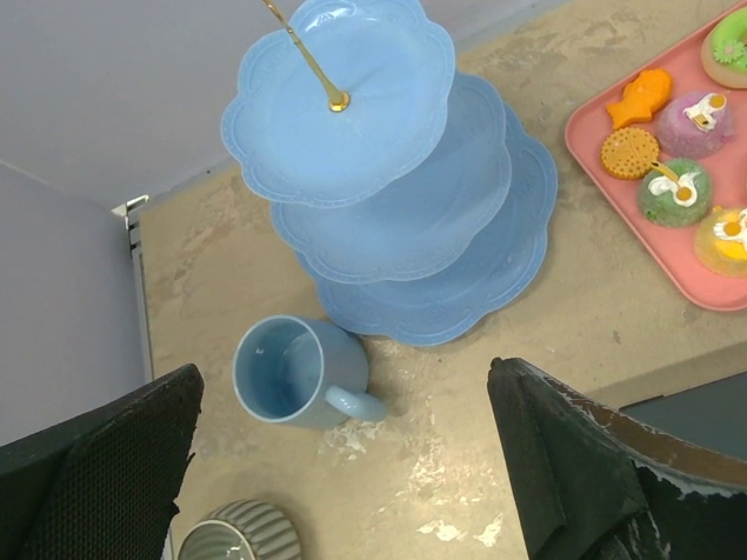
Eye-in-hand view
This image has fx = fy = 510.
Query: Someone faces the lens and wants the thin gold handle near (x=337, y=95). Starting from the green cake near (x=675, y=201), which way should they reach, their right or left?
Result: Right.
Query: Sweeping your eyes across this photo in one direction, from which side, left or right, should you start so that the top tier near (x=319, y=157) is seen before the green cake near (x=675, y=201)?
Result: Left.
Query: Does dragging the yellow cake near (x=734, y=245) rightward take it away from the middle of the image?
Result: Yes.
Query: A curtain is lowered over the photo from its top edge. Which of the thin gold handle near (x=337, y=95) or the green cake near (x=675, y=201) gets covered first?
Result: The thin gold handle.
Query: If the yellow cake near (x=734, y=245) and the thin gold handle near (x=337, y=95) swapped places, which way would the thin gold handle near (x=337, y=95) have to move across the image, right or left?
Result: Right.
